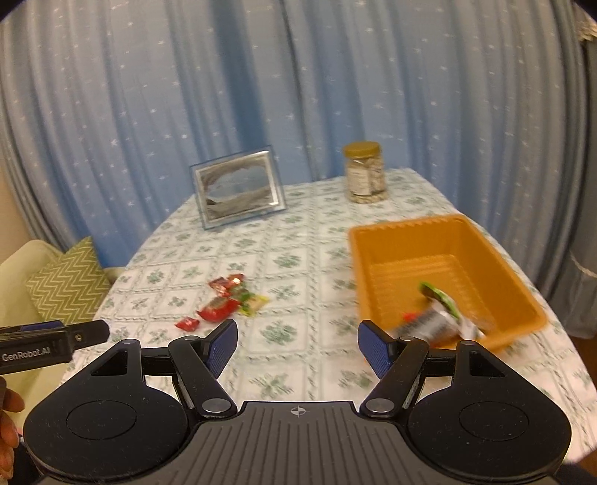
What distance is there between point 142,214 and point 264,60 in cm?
74.9

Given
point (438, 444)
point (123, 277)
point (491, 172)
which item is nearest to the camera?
point (438, 444)

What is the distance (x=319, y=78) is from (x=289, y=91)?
4.34 inches

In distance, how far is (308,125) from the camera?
31.86 inches

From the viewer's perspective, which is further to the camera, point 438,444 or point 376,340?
point 376,340

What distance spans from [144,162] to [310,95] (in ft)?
2.110

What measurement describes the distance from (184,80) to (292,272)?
2.485 feet

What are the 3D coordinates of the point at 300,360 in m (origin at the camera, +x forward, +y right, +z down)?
(0.332, 0.004, 0.127)

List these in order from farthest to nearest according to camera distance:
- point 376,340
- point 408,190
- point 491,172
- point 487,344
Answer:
point 491,172 > point 408,190 > point 487,344 > point 376,340

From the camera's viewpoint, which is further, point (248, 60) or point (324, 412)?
point (248, 60)

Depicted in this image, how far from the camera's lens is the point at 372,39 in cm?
63.6

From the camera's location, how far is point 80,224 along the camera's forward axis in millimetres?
1052

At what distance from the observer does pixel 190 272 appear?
0.552 m

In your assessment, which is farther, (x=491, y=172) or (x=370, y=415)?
(x=491, y=172)

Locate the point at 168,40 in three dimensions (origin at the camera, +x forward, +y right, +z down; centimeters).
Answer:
(64.6, -42.9, -72.4)

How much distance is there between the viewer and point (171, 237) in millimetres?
720

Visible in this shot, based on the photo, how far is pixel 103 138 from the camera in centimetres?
80.6

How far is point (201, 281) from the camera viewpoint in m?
0.519

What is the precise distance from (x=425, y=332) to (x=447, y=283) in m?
0.151

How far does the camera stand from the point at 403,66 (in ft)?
2.261

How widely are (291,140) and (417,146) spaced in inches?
17.70

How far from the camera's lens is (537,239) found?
0.957 metres

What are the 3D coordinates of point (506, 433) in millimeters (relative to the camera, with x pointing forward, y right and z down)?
(38, 45, 37)
